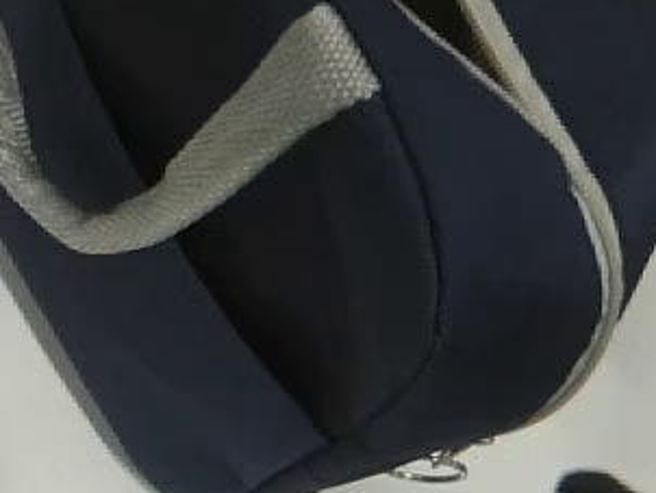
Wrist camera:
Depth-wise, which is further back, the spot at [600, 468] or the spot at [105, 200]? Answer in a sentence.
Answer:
I think the spot at [600, 468].
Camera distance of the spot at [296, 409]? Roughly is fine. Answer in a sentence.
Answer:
It's about 27 cm away.
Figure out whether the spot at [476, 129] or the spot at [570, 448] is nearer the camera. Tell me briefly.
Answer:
The spot at [476, 129], by the look of it.
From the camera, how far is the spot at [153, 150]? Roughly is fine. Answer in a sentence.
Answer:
I'd estimate 27 cm.
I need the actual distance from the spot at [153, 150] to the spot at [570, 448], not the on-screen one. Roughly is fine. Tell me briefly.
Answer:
Best guess: 23 cm.
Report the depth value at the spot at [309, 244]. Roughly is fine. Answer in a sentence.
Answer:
It's about 24 cm away.
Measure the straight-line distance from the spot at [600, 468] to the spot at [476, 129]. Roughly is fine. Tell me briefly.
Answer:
About 25 cm, straight-line.
